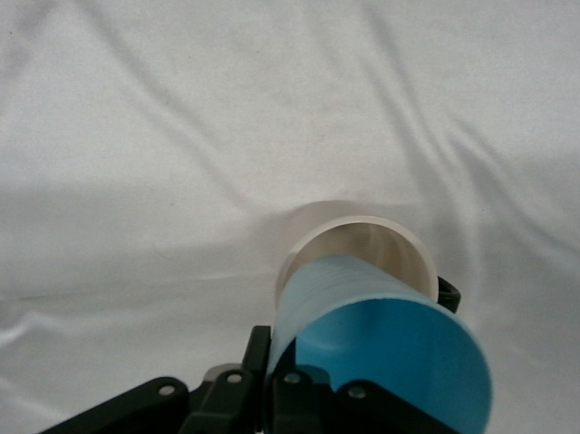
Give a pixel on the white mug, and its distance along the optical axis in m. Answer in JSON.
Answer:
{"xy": [360, 237], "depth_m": 0.299}

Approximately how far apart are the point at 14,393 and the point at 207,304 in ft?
0.544

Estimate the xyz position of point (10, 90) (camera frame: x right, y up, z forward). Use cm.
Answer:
(-19.0, 8.6, 26.5)

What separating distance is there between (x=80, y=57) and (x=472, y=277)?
337mm

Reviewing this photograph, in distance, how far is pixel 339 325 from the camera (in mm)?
214

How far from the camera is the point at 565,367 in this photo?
33.7cm

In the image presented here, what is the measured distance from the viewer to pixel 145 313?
0.301m

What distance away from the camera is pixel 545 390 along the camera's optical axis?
0.340m

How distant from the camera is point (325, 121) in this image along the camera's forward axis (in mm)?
284

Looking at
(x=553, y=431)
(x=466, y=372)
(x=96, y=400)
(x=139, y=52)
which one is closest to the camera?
(x=466, y=372)

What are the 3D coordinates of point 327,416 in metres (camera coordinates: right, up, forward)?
(0.010, -0.055, 0.106)

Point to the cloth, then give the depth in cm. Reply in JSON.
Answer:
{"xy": [174, 119], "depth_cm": 27.6}

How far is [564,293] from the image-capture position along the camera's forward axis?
32.4cm

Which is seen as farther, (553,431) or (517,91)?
(553,431)

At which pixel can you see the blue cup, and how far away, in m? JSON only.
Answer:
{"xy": [385, 349], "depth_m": 0.198}

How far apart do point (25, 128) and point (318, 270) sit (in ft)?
0.754

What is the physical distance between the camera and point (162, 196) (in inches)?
11.25

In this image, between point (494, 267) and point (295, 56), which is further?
point (494, 267)

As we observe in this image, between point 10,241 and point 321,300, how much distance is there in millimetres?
257

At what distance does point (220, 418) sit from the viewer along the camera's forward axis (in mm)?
93
